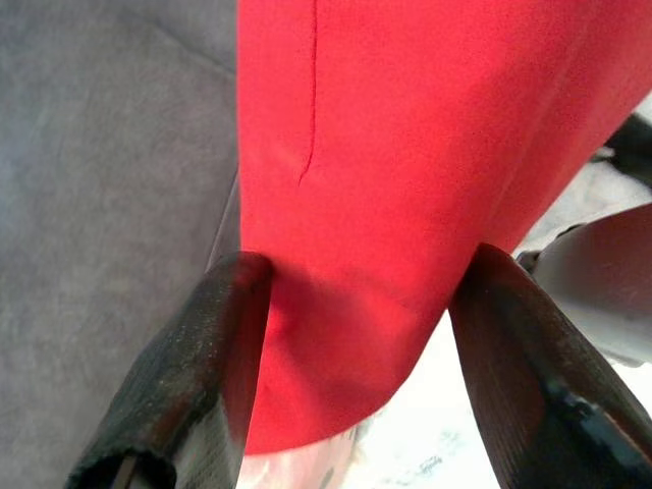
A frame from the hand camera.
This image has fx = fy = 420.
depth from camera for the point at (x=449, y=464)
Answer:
about 61.9 centimeters
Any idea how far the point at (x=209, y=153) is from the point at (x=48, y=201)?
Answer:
about 13.2 centimeters
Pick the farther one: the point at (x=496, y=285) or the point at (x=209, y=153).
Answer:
the point at (x=209, y=153)
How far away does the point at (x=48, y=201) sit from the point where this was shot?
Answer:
about 31.7 centimeters
